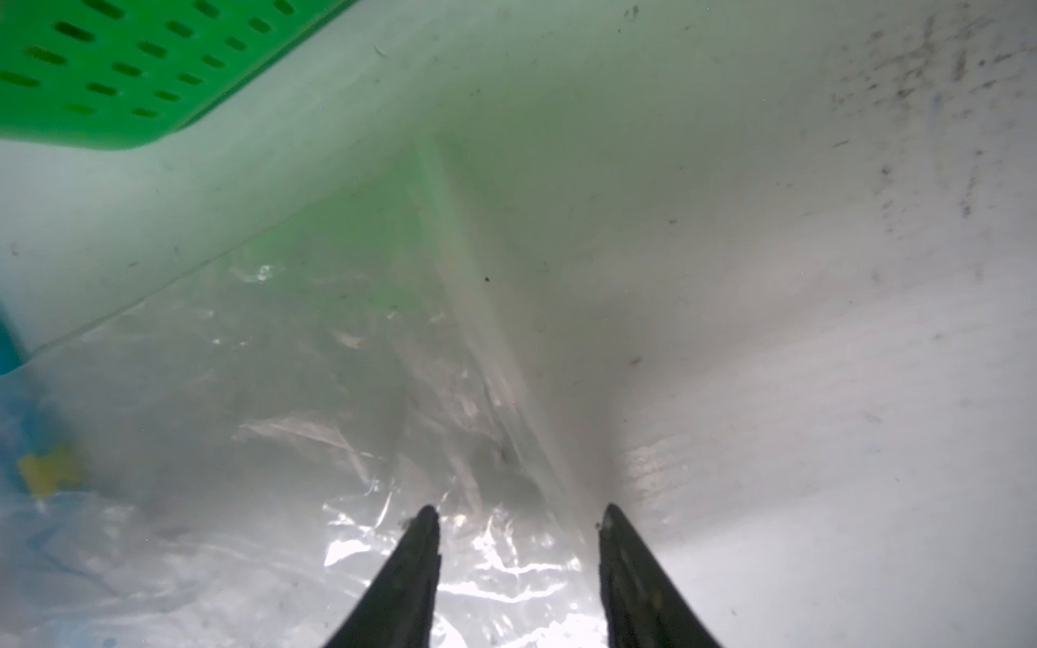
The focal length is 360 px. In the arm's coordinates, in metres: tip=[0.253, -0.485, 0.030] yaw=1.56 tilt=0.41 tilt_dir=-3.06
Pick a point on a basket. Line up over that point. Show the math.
Basket: pixel (113, 71)
Going straight down, the gripper lands at: (518, 488)
Error right in the picture ≈ -0.084 m
Error up in the picture ≈ 0.100 m
Picture right, in the arm's axes = (cos(yaw), sin(yaw)) = (cos(1.56), sin(1.56)) = (0.011, 1.000)
Picture up, in the arm's axes = (-sin(yaw), cos(yaw)) = (-1.000, 0.011)
Move = error right × picture right + error up × picture up = -0.084 × (0.011, 1.000) + 0.100 × (-1.000, 0.011) = (-0.101, -0.083) m
Target = tip + move = (0.253, -0.485) + (-0.101, -0.083) = (0.152, -0.568) m
Length of the move = √((-0.101)² + (-0.083)²) = 0.131 m
Lined up before moving (within 0.02 m)? 0.131 ≥ 0.02, so no
